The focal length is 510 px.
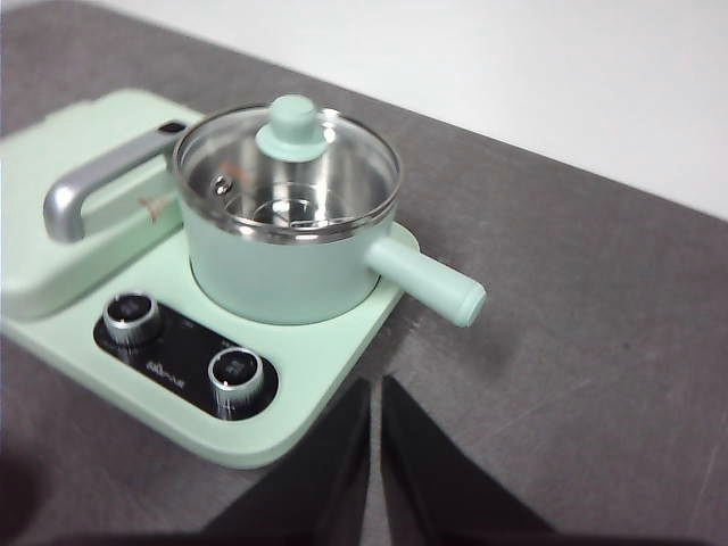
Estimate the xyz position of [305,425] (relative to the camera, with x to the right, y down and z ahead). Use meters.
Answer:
(-0.043, 0.098, 0.326)

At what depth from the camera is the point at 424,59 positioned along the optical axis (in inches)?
28.45

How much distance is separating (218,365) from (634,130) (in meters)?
0.592

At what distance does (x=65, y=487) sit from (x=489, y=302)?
0.369 metres

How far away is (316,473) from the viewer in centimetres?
8.0

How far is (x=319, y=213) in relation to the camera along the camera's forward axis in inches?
15.43

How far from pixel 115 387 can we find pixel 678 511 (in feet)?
1.300

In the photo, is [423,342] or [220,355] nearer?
[220,355]

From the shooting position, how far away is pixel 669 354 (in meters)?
0.479

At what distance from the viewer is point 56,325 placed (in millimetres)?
345

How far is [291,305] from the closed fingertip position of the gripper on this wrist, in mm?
241

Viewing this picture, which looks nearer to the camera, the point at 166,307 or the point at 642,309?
the point at 166,307

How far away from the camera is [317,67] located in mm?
805

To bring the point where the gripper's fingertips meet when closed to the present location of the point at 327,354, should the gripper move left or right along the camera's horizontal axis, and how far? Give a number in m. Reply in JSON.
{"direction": "left", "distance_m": 0.033}

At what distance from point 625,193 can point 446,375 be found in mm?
410

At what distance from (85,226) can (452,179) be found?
42.3cm

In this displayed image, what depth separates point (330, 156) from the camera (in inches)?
15.55

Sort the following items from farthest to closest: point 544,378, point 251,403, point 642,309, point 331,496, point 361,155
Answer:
1. point 642,309
2. point 544,378
3. point 361,155
4. point 251,403
5. point 331,496

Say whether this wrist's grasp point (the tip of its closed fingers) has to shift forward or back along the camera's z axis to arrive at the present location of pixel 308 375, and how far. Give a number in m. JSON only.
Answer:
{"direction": "forward", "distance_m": 0.221}

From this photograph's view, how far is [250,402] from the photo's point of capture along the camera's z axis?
0.321 m

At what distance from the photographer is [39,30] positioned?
2.604ft

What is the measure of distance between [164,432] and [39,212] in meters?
0.189

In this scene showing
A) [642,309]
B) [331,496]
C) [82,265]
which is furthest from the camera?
[642,309]

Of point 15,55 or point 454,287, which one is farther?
point 15,55

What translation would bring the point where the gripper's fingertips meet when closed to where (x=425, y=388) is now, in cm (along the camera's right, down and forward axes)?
(4.2, 6.6, 29.4)

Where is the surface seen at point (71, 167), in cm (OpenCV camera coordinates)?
(-24.2, -8.3, 41.3)

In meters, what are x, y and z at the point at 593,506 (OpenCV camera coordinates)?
(0.155, 0.167, 0.365)
